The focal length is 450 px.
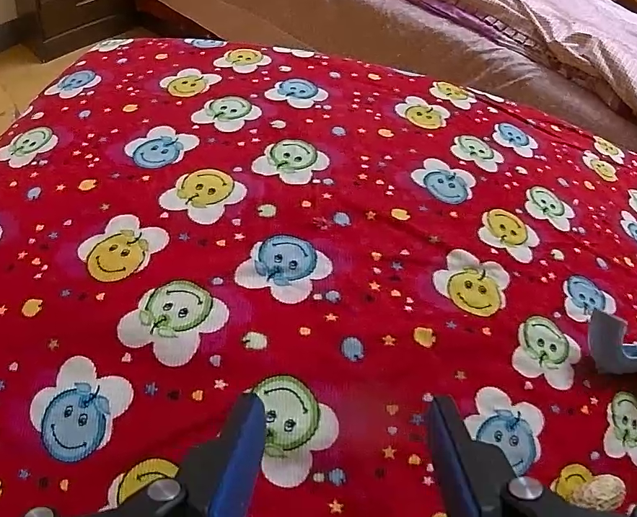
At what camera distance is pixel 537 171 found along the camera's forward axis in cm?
27.8

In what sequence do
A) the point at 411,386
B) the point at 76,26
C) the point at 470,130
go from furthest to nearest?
the point at 76,26, the point at 470,130, the point at 411,386

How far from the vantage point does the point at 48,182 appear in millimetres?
200

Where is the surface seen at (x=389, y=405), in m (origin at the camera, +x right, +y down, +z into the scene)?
(0.026, 0.054, 0.155)

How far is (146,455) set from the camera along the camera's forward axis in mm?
130

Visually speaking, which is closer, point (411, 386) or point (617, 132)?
point (411, 386)

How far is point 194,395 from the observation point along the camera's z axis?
145 mm

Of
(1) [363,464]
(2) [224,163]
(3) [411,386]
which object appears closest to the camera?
(1) [363,464]

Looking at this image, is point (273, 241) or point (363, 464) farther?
point (273, 241)

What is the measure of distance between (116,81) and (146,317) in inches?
7.82

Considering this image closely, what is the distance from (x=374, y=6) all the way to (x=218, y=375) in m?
0.962

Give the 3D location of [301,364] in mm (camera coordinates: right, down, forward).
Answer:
(-6, 39, 159)

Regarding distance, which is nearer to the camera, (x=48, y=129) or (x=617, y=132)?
(x=48, y=129)

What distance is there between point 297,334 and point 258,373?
0.022 metres

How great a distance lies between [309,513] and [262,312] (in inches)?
3.06

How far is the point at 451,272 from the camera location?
203 mm

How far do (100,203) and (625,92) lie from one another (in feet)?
2.848

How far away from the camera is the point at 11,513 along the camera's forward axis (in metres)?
0.105

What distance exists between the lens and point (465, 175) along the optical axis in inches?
9.98

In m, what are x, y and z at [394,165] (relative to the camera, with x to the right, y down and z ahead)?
(0.043, -0.054, 0.248)

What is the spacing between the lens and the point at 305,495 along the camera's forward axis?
0.130m

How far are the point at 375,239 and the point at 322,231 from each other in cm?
2.5

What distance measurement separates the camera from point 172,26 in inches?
53.37
